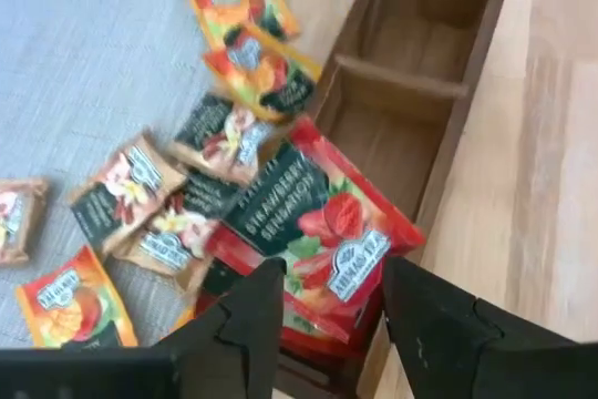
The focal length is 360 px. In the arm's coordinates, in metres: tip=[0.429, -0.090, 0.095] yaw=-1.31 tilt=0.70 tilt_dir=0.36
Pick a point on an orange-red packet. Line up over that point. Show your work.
Orange-red packet: at (70, 303)
Going straight down, the gripper lands at: (330, 280)
Error right in the image ≈ -0.157 m
Error up in the image ≈ -0.003 m
Image right, in the arm's axes = (cos(yaw), sin(yaw)) = (cos(-1.31), sin(-1.31)) = (0.258, -0.966)
Image up, in the arm's axes = (-sin(yaw), cos(yaw)) = (0.966, 0.258)
Move = error right × image right + error up × image up = -0.157 × (0.258, -0.966) + (-0.003) × (0.966, 0.258) = (-0.043, 0.151) m
New position = tip + move = (0.429, -0.090) + (-0.043, 0.151) = (0.386, 0.061) m
Distance to move = √((-0.043)² + 0.151²) = 0.157 m
Already lined up (within 0.02 m)? 0.157 ≥ 0.02, so no
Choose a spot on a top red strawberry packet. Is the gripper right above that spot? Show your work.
Top red strawberry packet: at (311, 216)
Going straight down, the gripper lands at: (330, 280)
Error right in the image ≈ -0.006 m
Error up in the image ≈ 0.023 m
Image right, in the arm's axes = (cos(yaw), sin(yaw)) = (cos(-1.31), sin(-1.31)) = (0.258, -0.966)
Image up, in the arm's axes = (-sin(yaw), cos(yaw)) = (0.966, 0.258)
Move = error right × image right + error up × image up = -0.006 × (0.258, -0.966) + 0.023 × (0.966, 0.258) = (0.021, 0.012) m
New position = tip + move = (0.429, -0.090) + (0.021, 0.012) = (0.450, -0.078) m
Distance to move = √(0.021² + 0.012²) = 0.024 m
Lined up (within 0.02 m)? 0.024 ≥ 0.02, so no
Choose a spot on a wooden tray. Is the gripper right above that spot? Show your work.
Wooden tray: at (390, 59)
Going straight down, the gripper lands at: (330, 280)
Error right in the image ≈ 0.045 m
Error up in the image ≈ 0.153 m
Image right, in the arm's axes = (cos(yaw), sin(yaw)) = (cos(-1.31), sin(-1.31)) = (0.258, -0.966)
Image up, in the arm's axes = (-sin(yaw), cos(yaw)) = (0.966, 0.258)
Move = error right × image right + error up × image up = 0.045 × (0.258, -0.966) + 0.153 × (0.966, 0.258) = (0.159, -0.004) m
New position = tip + move = (0.429, -0.090) + (0.159, -0.004) = (0.588, -0.094) m
Distance to move = √(0.159² + (-0.004)²) = 0.159 m
Lined up (within 0.02 m)? 0.159 ≥ 0.02, so no
